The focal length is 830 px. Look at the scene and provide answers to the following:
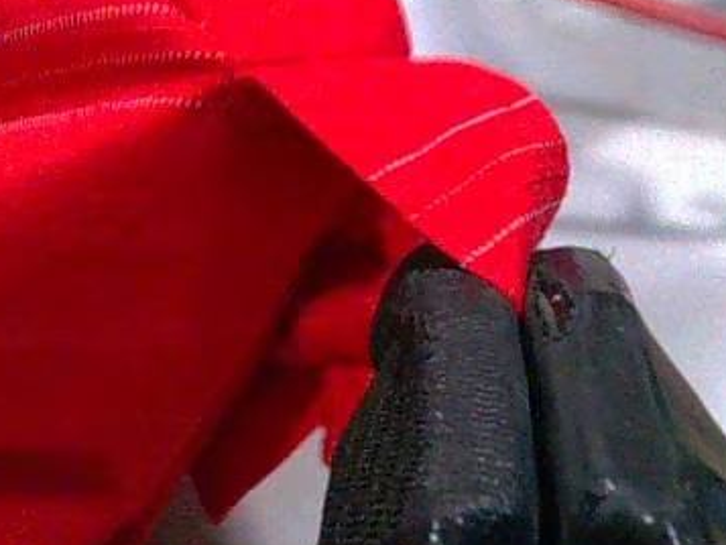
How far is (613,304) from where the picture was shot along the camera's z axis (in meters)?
0.073

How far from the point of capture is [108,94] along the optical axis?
100 millimetres

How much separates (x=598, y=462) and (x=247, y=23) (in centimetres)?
7.3

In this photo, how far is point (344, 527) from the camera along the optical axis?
0.062m

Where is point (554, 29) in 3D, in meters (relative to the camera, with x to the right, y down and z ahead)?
(0.075, -0.095, 0.317)

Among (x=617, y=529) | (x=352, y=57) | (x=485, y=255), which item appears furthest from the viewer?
(x=352, y=57)

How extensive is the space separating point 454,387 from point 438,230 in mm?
18

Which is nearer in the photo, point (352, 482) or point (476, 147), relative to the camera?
point (352, 482)

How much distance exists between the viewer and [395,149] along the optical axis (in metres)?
0.086

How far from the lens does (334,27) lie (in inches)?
4.36

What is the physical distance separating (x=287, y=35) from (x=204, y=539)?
0.545 ft

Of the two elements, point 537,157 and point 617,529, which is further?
point 537,157

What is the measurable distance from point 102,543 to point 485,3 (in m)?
0.254

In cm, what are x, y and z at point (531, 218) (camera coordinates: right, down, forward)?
(1.7, -0.5, 8.2)

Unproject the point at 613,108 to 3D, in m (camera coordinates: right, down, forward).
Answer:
(0.091, -0.059, 0.292)

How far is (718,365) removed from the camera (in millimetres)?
238

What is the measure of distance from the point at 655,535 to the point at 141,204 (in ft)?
0.235

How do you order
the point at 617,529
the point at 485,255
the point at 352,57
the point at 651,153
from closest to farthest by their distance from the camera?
1. the point at 617,529
2. the point at 485,255
3. the point at 352,57
4. the point at 651,153

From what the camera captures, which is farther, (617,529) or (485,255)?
(485,255)

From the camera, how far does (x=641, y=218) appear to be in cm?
26.7

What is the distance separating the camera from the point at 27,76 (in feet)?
0.333

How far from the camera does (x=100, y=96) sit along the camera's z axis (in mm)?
100
